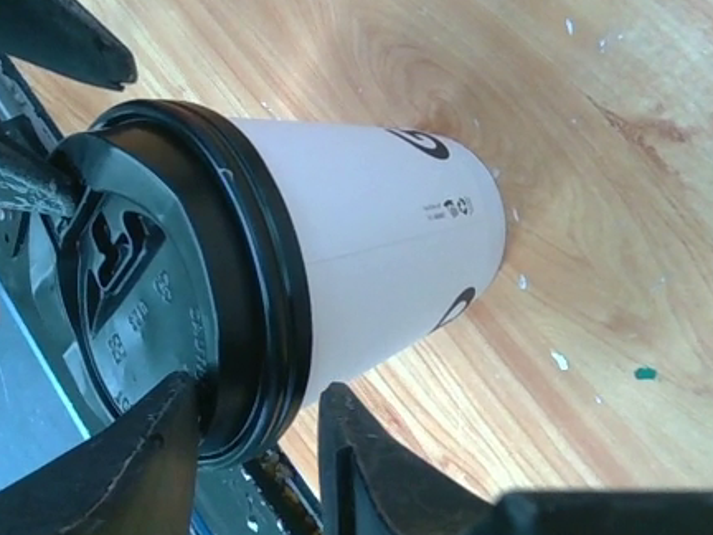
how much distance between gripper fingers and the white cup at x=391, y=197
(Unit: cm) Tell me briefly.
5.9 cm, roughly.
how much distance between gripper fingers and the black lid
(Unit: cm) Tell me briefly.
2.9 cm, roughly.
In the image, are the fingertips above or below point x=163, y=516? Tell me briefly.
In the image, the fingertips are above point x=163, y=516.
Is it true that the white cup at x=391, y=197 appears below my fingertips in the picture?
No.
